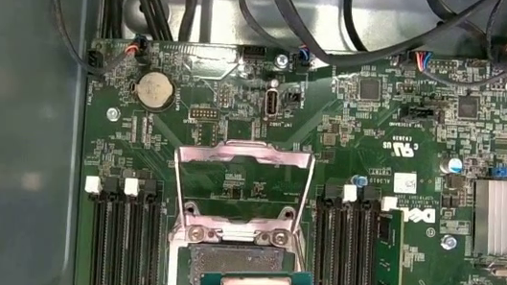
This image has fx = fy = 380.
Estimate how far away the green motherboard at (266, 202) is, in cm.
21.6
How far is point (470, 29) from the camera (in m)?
0.218
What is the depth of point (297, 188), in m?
0.216
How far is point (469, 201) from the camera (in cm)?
21.7
